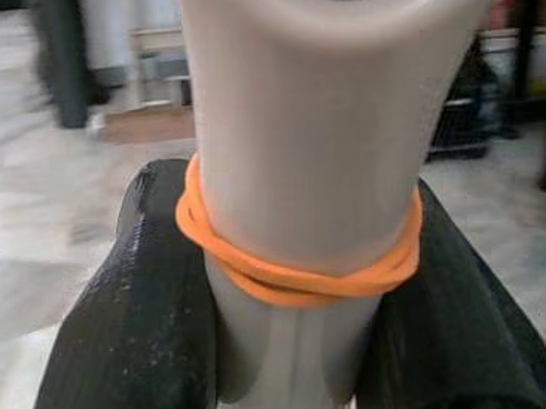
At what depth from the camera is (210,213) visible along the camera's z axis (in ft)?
0.203

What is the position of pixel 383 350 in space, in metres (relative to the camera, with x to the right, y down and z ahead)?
(0.013, 0.017, 0.073)

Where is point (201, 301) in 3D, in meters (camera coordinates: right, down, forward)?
(-0.008, 0.010, 0.066)

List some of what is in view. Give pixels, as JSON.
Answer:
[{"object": "orange rubber band", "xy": [301, 278]}]

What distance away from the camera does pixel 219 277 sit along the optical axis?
6.5 centimetres

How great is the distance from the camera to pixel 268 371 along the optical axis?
0.072 metres

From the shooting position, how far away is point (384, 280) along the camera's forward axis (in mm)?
62

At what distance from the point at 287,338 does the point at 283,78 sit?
0.091 feet

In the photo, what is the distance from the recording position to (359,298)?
6.5 centimetres

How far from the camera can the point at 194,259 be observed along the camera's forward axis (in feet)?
0.226

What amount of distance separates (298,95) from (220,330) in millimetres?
28

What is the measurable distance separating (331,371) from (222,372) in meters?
0.013

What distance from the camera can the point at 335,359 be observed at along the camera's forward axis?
0.235 feet

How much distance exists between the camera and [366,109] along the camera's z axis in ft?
0.212
